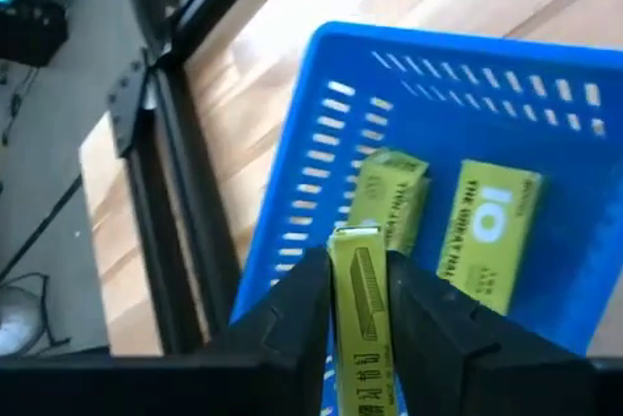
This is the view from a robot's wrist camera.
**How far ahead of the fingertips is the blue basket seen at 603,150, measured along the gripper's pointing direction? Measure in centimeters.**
4.1 centimeters

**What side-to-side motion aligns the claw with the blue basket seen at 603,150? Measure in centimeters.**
8.5 centimeters right

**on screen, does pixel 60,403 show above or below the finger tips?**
below

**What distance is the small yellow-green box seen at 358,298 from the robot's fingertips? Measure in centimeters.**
1.8 centimeters

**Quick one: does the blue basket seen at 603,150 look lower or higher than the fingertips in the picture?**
higher

